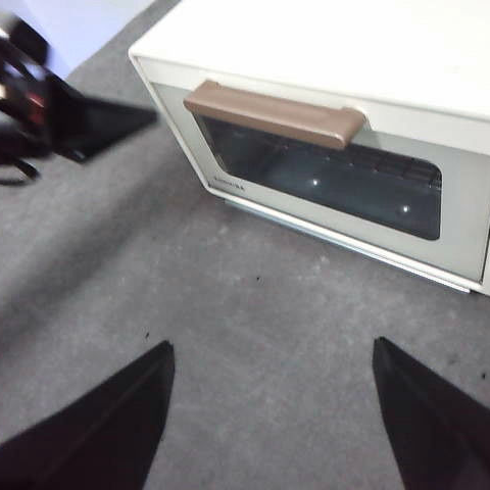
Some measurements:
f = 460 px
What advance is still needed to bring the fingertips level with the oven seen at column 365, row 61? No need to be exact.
20 centimeters
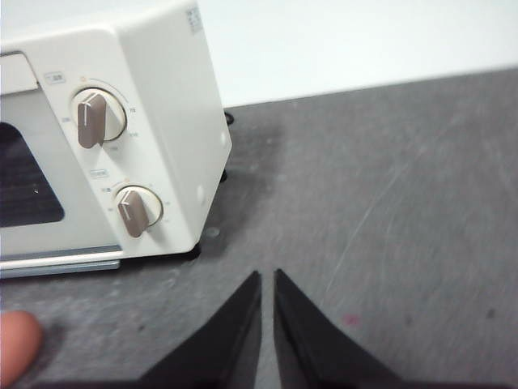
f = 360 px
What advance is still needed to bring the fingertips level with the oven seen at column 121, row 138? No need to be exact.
15 centimeters
